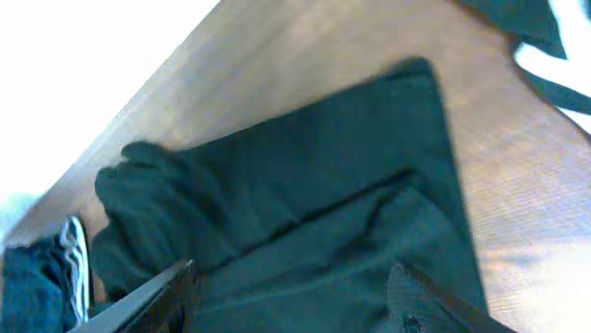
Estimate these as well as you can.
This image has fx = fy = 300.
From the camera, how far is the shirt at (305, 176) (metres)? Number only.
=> 0.334
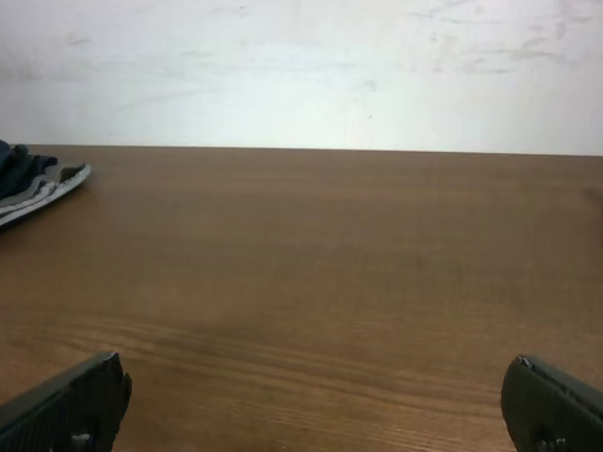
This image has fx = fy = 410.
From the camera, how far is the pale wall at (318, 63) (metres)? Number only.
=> 0.571
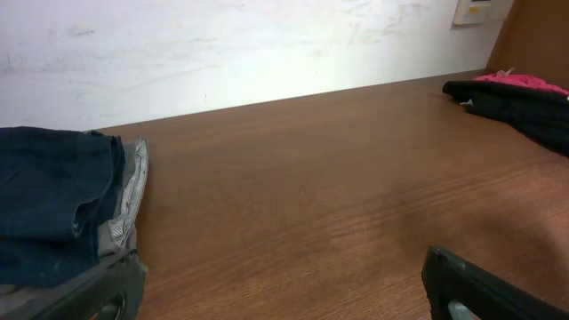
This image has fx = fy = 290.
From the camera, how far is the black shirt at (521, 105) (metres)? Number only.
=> 0.582
